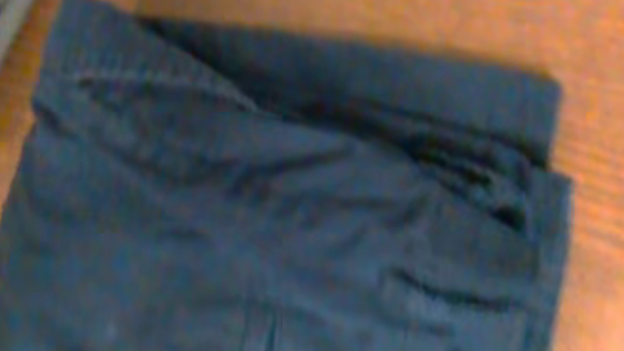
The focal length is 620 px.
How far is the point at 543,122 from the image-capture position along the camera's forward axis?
0.868ft

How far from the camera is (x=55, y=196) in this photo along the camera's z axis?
0.280 meters

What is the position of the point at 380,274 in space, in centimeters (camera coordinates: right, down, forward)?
(2.7, 4.0, 25.0)

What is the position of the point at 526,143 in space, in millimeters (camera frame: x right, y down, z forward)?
(90, -13, 265)

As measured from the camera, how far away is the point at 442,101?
0.276 metres

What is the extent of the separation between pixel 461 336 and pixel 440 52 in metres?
0.125

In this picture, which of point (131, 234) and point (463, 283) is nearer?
point (463, 283)

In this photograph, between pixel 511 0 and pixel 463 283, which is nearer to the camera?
pixel 463 283

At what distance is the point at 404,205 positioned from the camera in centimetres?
25.4

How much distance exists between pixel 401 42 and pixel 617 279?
0.446 feet

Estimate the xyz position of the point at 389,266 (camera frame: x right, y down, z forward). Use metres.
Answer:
(0.031, 0.037, 0.250)

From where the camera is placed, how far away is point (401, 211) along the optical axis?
0.254m

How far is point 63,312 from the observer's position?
0.273 meters

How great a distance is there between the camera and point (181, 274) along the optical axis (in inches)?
10.50

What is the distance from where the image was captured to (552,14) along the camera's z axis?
273 millimetres

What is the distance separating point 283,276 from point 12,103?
0.188 meters

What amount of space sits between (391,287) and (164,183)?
0.110 meters

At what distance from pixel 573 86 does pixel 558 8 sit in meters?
0.035

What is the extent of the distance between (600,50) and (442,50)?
6.4 cm

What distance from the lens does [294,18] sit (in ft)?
0.984
